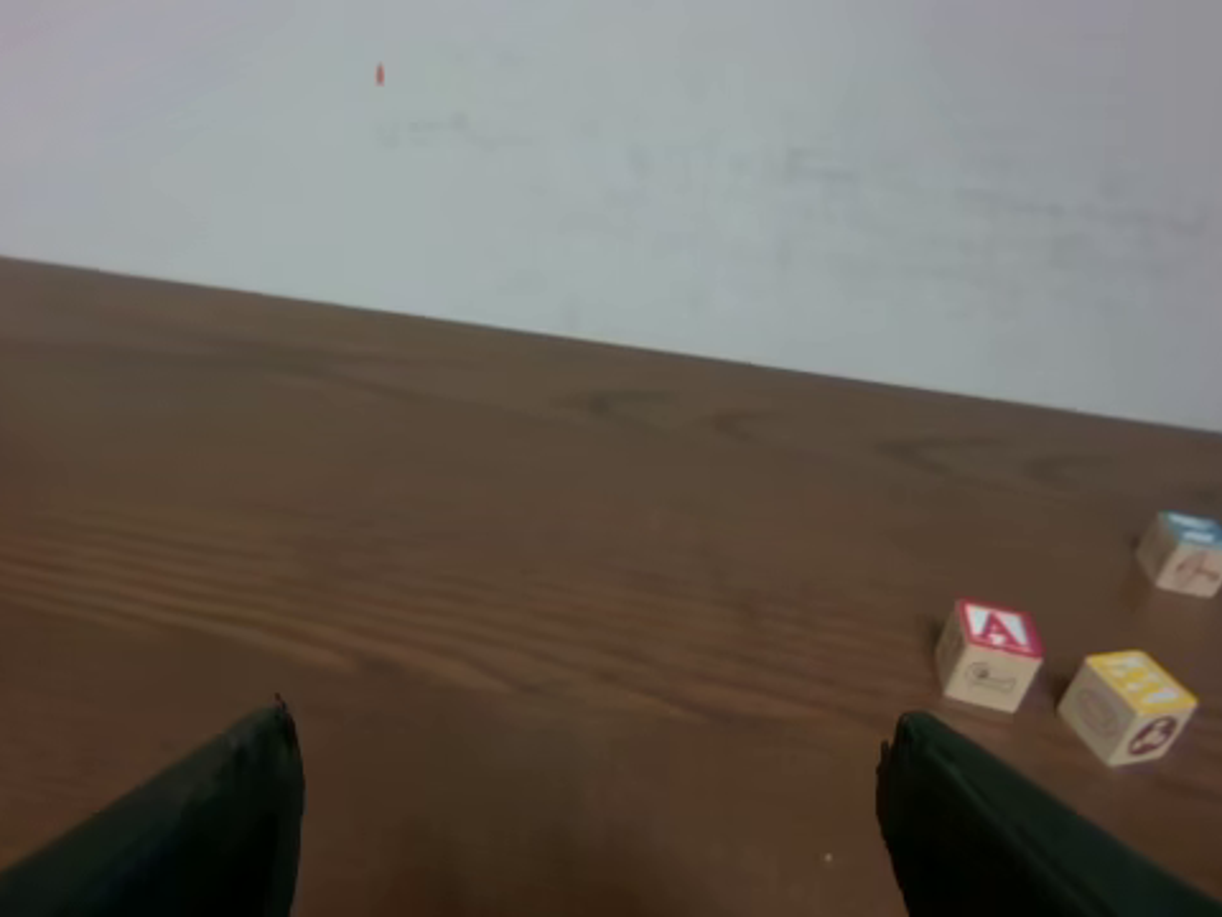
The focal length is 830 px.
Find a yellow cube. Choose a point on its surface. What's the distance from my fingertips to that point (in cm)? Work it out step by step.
Where the fingertips would meet: pixel (585, 754), depth ≈ 9.5 cm
Yellow cube: pixel (1131, 706), depth ≈ 30.5 cm
Forward = object depth - fingertip depth = 30.5 - 9.5 = 21.0 cm
Right of the fingertips ≈ 20.2 cm
Down from the fingertips ≈ 5.8 cm
Distance = √(forward² + right² + down²) = √(21.0² + 20.2² + 5.8²) = 29.7 cm
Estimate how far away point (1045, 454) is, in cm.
53.8
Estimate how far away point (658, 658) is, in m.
0.340
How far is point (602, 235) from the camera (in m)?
0.571
